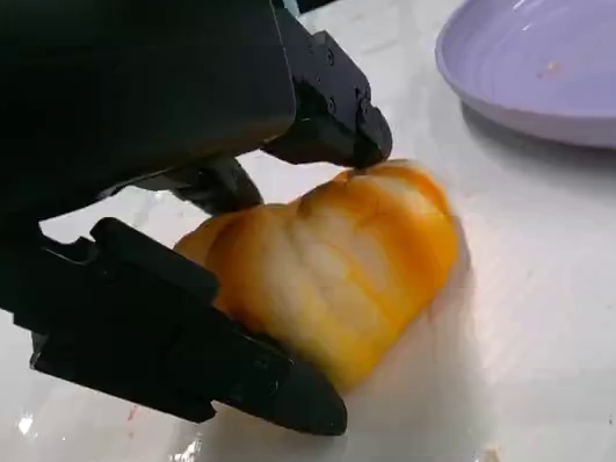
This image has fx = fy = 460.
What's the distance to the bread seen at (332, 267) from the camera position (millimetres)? 122
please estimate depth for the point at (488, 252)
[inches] 5.9
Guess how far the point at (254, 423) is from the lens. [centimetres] 13.9
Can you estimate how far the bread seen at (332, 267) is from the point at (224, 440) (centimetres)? 6.7
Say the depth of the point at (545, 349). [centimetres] 11.7
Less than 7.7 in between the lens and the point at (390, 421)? yes
